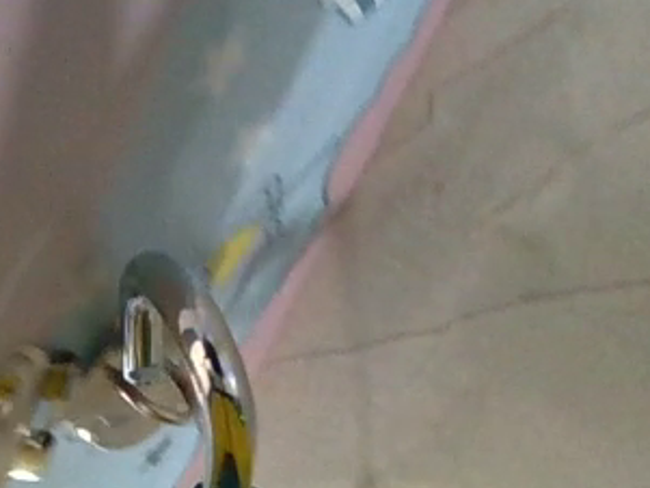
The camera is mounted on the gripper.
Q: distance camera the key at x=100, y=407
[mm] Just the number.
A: 92
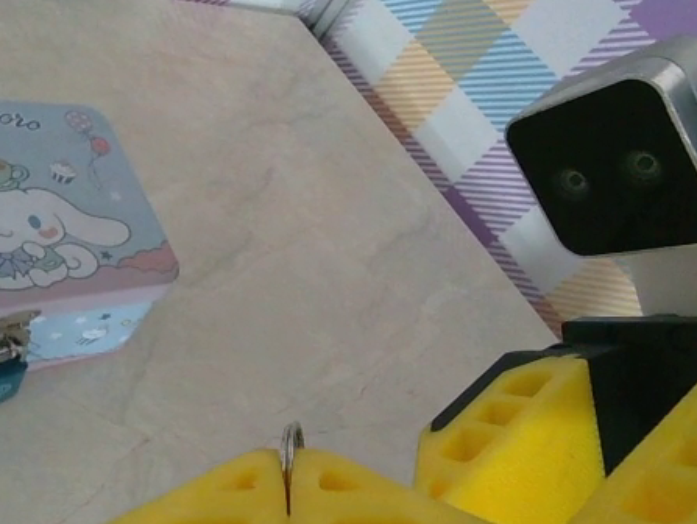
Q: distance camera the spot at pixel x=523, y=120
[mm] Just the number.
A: 157
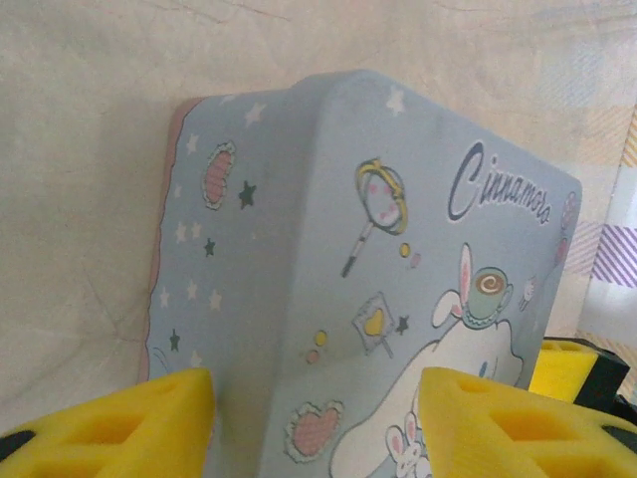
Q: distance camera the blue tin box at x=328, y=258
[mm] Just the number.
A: 79
